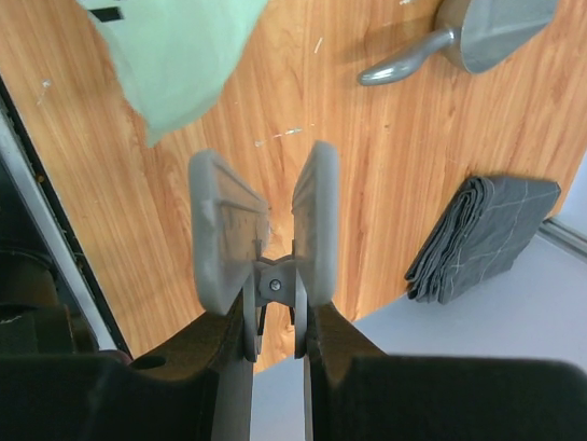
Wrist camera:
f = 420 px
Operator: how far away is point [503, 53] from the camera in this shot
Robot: 38 centimetres
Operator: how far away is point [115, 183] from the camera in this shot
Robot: 29 centimetres
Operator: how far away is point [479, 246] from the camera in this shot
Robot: 57 centimetres
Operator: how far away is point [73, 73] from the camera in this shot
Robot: 24 centimetres
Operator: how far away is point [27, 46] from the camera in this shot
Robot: 23 centimetres
